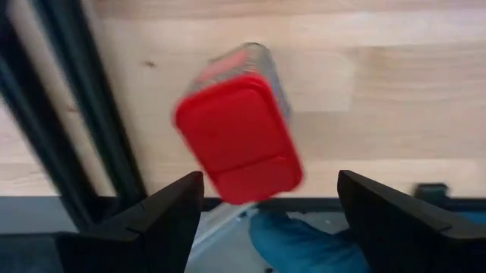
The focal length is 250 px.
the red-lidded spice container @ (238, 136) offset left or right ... Left by 1.3 centimeters
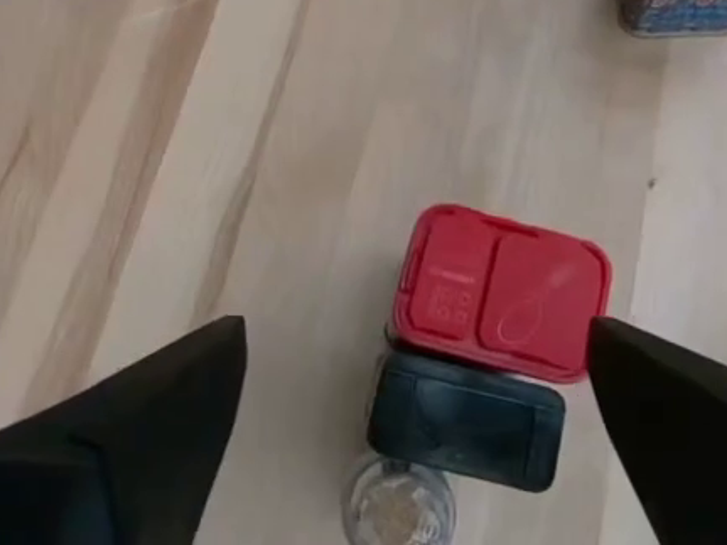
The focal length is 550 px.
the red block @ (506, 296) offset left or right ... Right by 3.4 centimeters
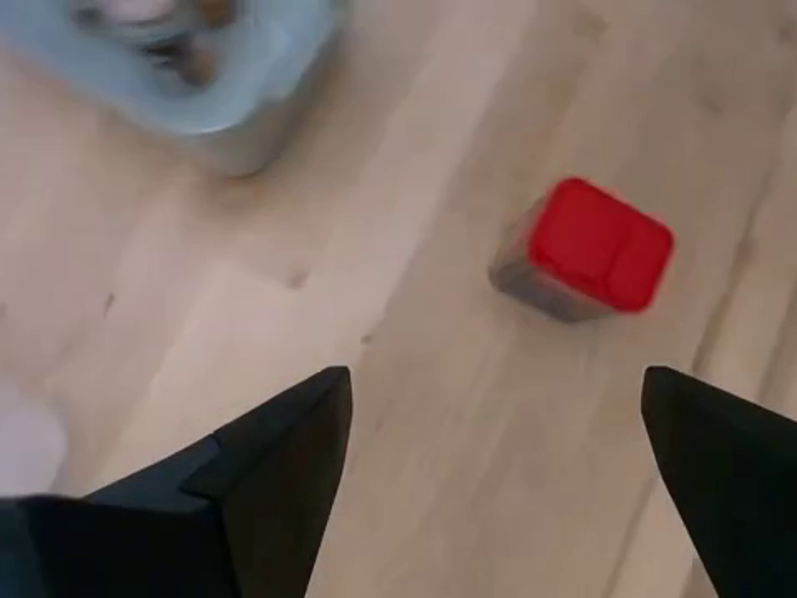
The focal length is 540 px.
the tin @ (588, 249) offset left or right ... Right by 5.5 centimeters
